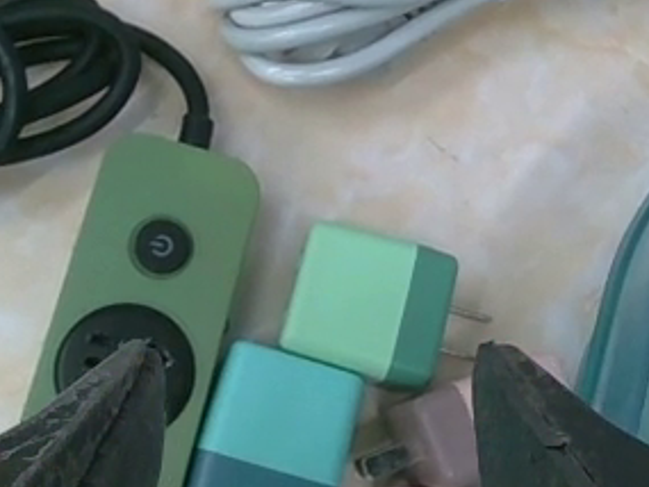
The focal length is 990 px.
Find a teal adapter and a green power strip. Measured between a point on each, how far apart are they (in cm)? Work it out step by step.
Teal adapter: pixel (288, 401), depth ≈ 27.3 cm
Green power strip: pixel (160, 256), depth ≈ 27.1 cm
Difference in the image plane ≈ 5.3 cm
Depth difference = 27.3 - 27.1 = 0.2 cm
Distance = √(difference in the image plane² + depth difference²) = √(5.3² + 0.2²) = 5.3 cm
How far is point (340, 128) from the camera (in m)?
0.321
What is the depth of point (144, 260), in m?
0.270
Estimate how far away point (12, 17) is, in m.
0.277
